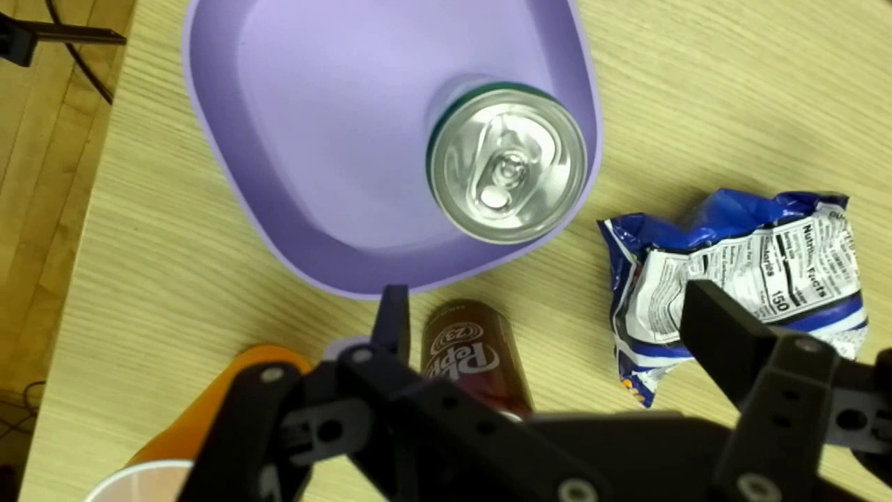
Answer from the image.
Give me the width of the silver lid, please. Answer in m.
0.053
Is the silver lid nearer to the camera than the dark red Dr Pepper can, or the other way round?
silver lid
